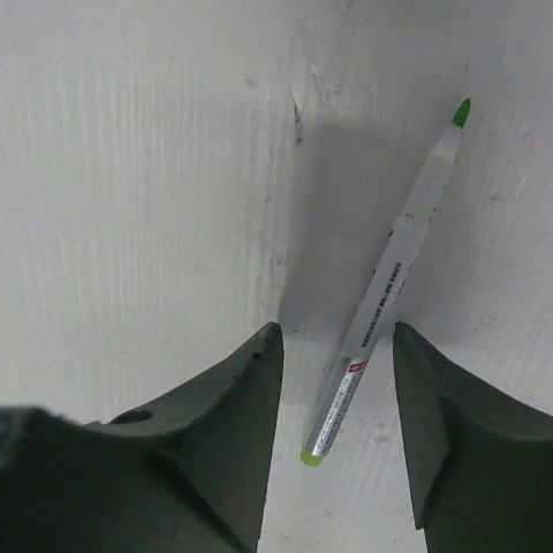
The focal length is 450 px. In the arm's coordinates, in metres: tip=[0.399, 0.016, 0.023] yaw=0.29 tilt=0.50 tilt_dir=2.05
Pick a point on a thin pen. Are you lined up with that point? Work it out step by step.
Thin pen: pixel (393, 282)
Where the gripper would land: (339, 328)
Offset right in the picture ≈ 0.018 m
Offset up in the picture ≈ 0.018 m
Picture right, in the arm's axes = (cos(yaw), sin(yaw)) = (cos(0.29), sin(0.29)) = (0.958, 0.286)
Picture up, in the arm's axes = (-sin(yaw), cos(yaw)) = (-0.286, 0.958)
Move = offset right × picture right + offset up × picture up = 0.018 × (0.958, 0.286) + 0.018 × (-0.286, 0.958) = (0.012, 0.022) m
New position = tip + move = (0.399, 0.016) + (0.012, 0.022) = (0.411, 0.038) m
Length of the move = √(0.012² + 0.022²) = 0.025 m
Lined up (within 0.02 m)? 0.025 ≥ 0.02, so no
